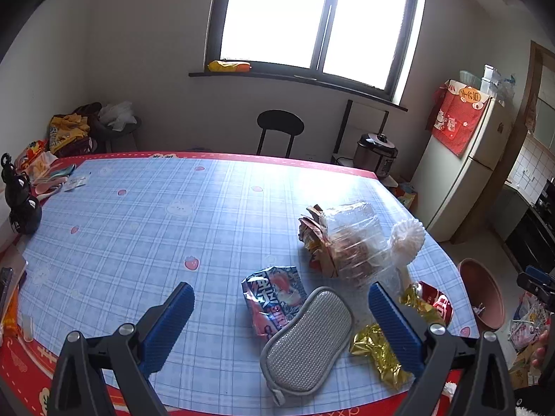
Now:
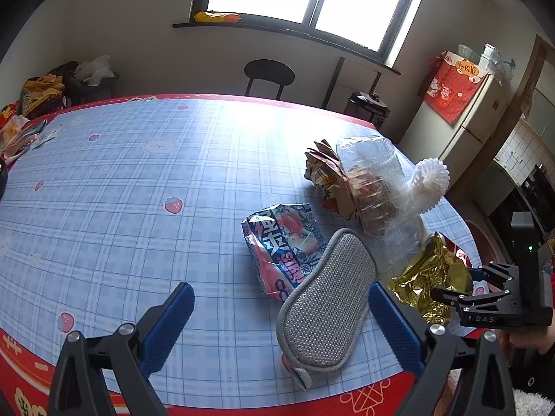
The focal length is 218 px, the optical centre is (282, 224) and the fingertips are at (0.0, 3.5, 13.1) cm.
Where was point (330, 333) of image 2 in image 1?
[305, 365]
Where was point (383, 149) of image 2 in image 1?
[363, 215]
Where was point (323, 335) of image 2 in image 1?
[299, 366]
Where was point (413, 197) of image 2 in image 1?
[392, 254]
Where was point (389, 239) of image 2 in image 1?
[366, 292]
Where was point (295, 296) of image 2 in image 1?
[278, 337]
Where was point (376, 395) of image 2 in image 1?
out of view
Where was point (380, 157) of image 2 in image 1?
[358, 223]
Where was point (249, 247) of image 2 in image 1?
[246, 301]
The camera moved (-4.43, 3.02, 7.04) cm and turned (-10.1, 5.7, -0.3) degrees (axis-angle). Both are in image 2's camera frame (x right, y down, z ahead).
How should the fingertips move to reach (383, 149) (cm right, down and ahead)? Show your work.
Match in image 1: (363, 215)
Lens distortion: too large to triangulate
Estimated depth ≈ 26.3 cm
Right of the camera ≈ 13.9 cm
Down from the camera ≈ -10.3 cm
From the fingertips = (right, down, depth) − fingertips = (13.9, -10.3, 26.3) − (0.0, 3.5, 13.1) = (13.9, -13.8, 13.2) cm
Would closing now pinch that exact spot? no
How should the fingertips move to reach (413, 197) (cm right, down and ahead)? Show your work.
Match in image 1: (392, 254)
Lens distortion: too large to triangulate
Estimated depth ≈ 27.0 cm
Right of the camera ≈ 18.8 cm
Down from the camera ≈ -3.8 cm
From the fingertips = (right, down, depth) − fingertips = (18.8, -3.8, 27.0) − (0.0, 3.5, 13.1) = (18.8, -7.3, 13.9) cm
Would closing now pinch that exact spot? no
